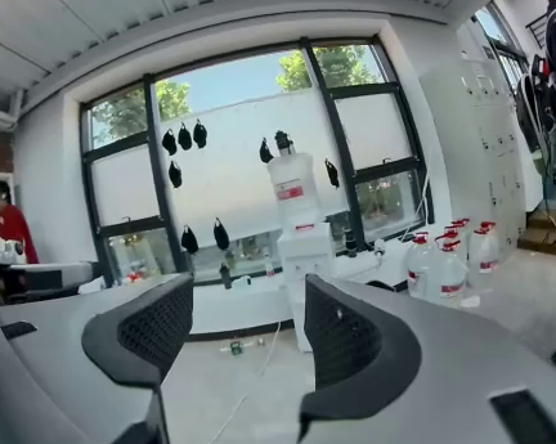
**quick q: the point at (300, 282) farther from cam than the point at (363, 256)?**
No

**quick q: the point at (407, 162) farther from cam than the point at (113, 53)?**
Yes

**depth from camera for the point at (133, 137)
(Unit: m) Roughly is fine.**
1.4 m

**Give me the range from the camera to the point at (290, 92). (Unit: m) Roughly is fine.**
1.6 m

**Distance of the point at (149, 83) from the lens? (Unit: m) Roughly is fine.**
1.4 m

